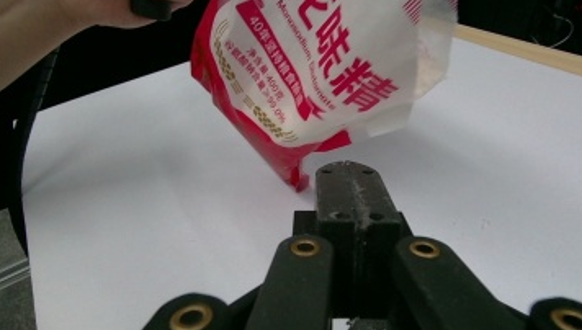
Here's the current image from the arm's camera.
the spot at pixel (177, 187) depth from viewpoint (centimetres) = 29.8
farther object (the spot at pixel (141, 196) | the spot at pixel (532, 255)) = spot at pixel (141, 196)
measured depth of the spot at pixel (252, 175) (centimetres) = 29.4
the spot at pixel (4, 275) z distance from camera (centimetres) = 110.1
the spot at pixel (8, 306) depth estimate (centimetres) = 101.7
